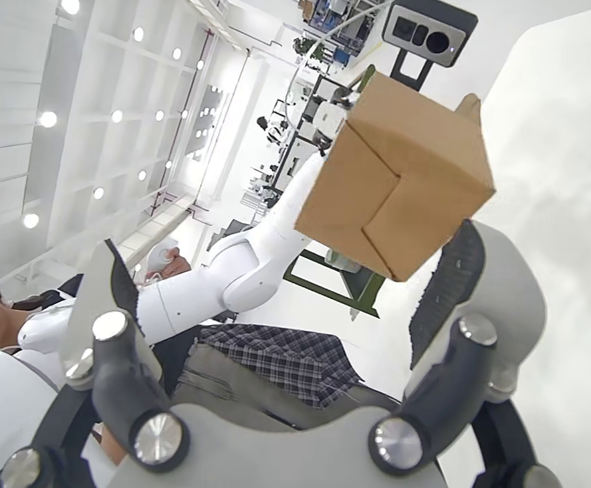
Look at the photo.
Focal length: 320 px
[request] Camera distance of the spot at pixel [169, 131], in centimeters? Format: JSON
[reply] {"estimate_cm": 695.0}
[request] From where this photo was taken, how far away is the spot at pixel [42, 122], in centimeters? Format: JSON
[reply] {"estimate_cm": 419.2}
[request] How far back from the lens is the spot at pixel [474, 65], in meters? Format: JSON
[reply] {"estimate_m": 2.176}
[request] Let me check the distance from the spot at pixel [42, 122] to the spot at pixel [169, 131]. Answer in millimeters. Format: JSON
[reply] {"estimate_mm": 2965}
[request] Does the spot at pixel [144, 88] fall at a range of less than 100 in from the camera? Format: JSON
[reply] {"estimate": false}
